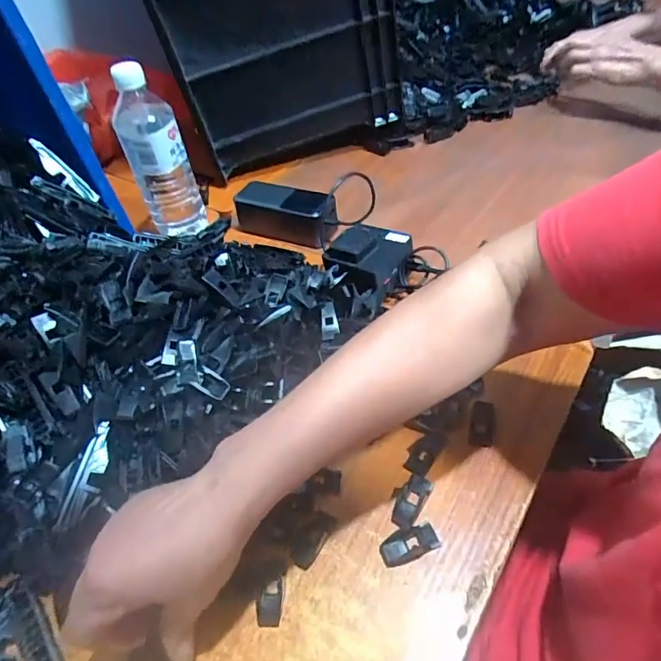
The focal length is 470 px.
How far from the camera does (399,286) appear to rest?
1.678ft

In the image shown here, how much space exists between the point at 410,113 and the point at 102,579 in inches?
29.85

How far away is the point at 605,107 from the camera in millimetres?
748

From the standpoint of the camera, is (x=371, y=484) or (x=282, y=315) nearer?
(x=371, y=484)

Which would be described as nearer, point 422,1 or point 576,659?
point 576,659

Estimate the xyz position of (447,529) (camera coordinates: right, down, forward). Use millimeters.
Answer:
(86, 146, 343)

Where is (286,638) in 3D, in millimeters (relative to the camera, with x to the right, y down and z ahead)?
(-29, 204, 311)

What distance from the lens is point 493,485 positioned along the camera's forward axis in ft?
1.186

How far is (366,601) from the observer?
32.1 cm

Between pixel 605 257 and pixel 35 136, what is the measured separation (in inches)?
21.02

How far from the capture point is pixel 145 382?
1.282 ft

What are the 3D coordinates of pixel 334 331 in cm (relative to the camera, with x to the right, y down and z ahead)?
(0.4, 0.1, 45.5)

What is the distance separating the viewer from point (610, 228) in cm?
23.9

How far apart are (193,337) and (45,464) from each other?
0.151 meters

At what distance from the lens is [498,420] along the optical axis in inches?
15.83

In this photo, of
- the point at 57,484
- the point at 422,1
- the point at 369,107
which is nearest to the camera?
the point at 57,484

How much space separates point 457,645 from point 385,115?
702mm

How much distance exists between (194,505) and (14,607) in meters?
0.175

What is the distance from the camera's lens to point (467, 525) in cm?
34.4

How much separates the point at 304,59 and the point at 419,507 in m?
0.616

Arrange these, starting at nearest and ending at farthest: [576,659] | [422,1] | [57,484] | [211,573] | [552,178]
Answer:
[211,573] → [576,659] → [57,484] → [552,178] → [422,1]

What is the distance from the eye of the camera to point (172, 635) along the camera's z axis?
0.952ft

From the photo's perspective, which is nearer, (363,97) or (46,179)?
(46,179)
